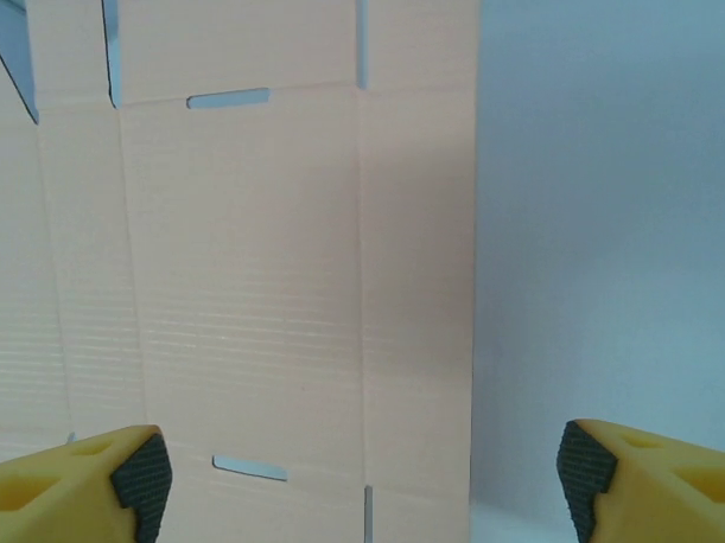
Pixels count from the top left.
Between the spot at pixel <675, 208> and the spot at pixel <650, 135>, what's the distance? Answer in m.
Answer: Roughly 0.039 m.
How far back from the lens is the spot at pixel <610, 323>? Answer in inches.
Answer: Roughly 8.1 in.
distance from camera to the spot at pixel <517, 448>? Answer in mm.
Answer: Roughly 214 mm.
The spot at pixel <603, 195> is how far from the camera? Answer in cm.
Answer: Roughly 22.2 cm.
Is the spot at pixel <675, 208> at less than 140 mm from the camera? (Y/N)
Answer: N.
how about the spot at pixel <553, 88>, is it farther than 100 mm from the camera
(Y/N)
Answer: Y.
